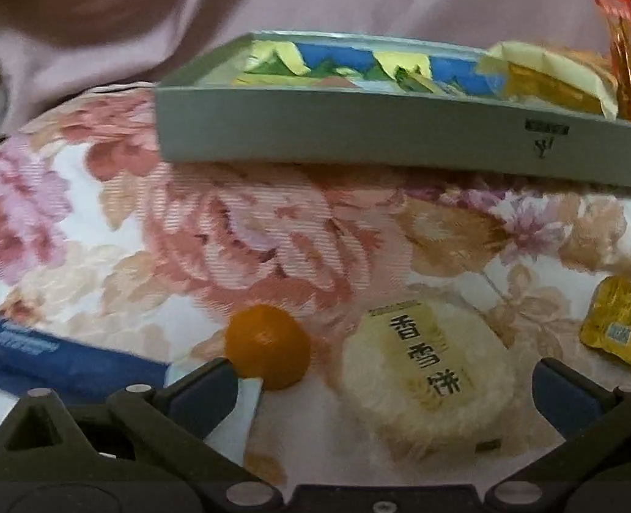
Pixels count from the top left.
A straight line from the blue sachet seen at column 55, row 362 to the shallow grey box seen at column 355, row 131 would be 6.7 inches long.
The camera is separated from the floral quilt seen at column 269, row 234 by 9.4 inches.
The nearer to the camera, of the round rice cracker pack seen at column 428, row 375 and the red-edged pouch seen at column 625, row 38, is the round rice cracker pack.
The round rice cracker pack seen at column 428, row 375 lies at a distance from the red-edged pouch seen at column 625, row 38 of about 10.3 inches.
